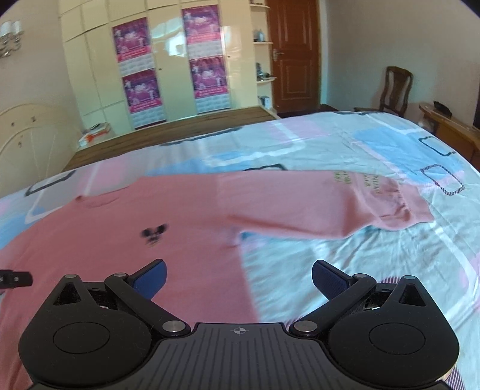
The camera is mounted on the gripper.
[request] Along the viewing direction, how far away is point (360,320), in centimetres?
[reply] Roughly 5 cm from the viewpoint.
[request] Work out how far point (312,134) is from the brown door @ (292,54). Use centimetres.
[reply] About 297 cm.
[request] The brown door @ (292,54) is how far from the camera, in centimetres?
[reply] I'd estimate 262 cm.
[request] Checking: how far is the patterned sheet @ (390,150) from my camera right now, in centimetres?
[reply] 47 cm.
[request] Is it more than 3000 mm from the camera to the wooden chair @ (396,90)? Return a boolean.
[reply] false
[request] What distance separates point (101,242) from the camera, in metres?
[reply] The camera is 0.33 m from point (101,242).
